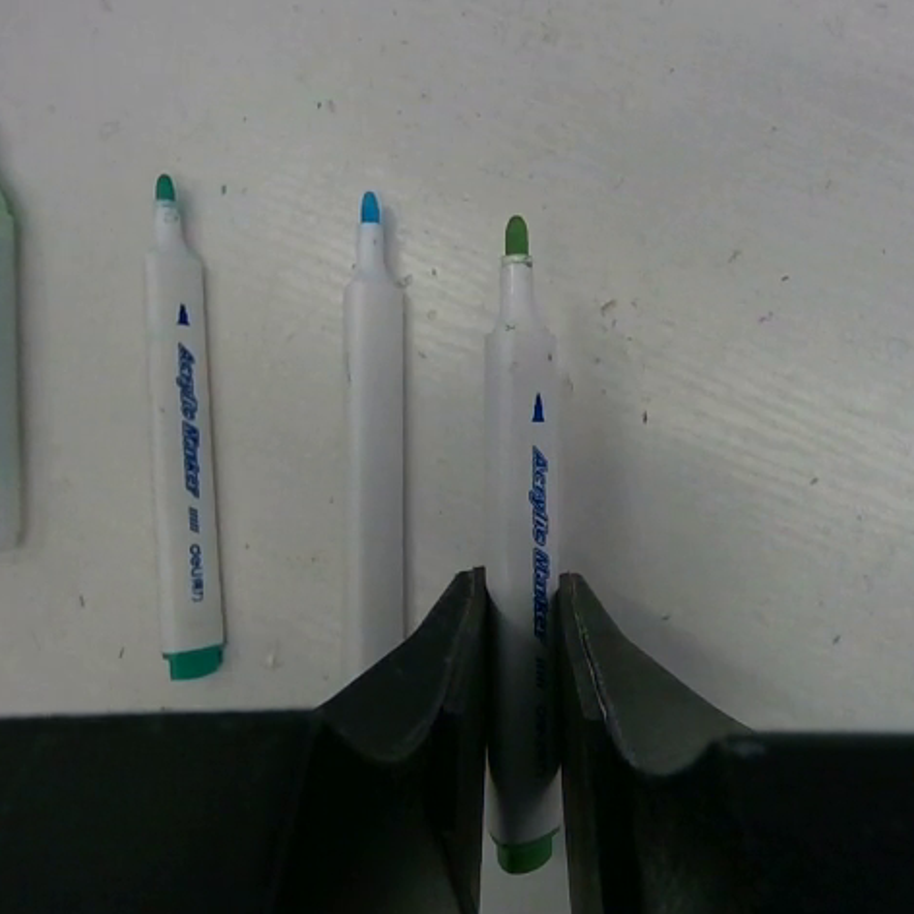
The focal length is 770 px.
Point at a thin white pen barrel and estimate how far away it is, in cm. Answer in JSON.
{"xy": [523, 380], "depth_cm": 13.2}
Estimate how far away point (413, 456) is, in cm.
16.4
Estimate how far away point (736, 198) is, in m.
0.153
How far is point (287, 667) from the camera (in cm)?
16.8
